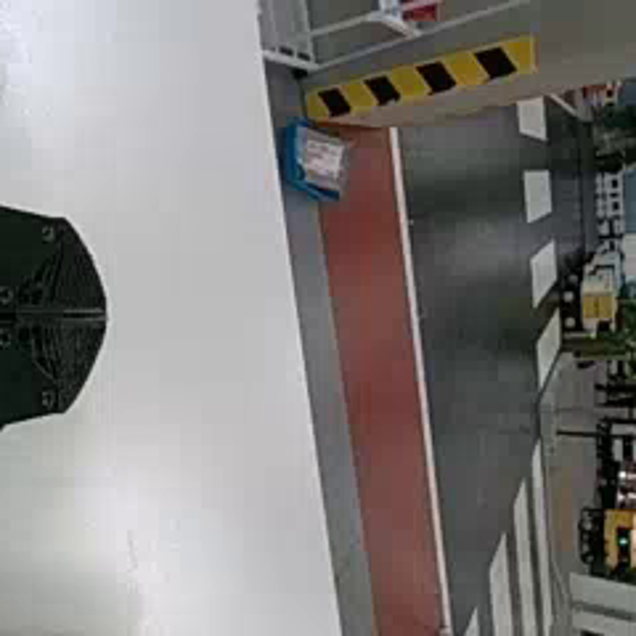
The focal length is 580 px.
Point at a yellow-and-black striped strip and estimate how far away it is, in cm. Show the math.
Location: (480, 64)
Edges: (309, 107), (533, 52)
Size in pixels = √((533 - 309)² + (107 - 52)²) = 231 px
Physical size ≈ 77.4 cm
Distance = focal length · physical size / size in pixels = 580 · 77.4 / 231 = 194.3 cm
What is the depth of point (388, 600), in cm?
269.1
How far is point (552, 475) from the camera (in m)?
6.468
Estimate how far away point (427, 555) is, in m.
3.180
